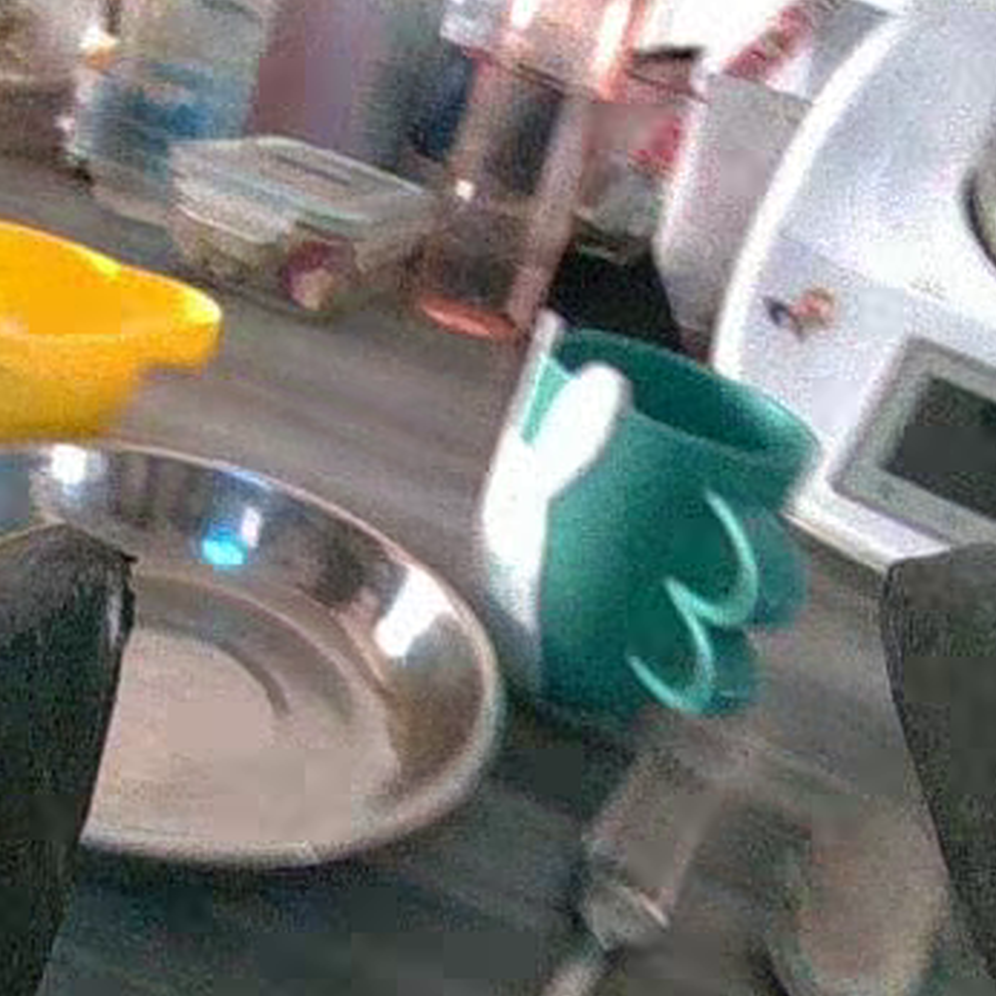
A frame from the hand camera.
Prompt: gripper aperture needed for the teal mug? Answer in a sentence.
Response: The teal mug is roughly 9.0 cm across.

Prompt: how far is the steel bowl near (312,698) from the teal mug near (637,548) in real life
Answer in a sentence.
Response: distance from the teal mug near (637,548) to the steel bowl near (312,698) is roughly 8.9 cm

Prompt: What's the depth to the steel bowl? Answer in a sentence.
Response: Measured from the camera, the steel bowl is 28.9 cm away.

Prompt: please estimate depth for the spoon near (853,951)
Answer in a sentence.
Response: Relative to the camera, the spoon near (853,951) sits at a depth of 25.8 cm.

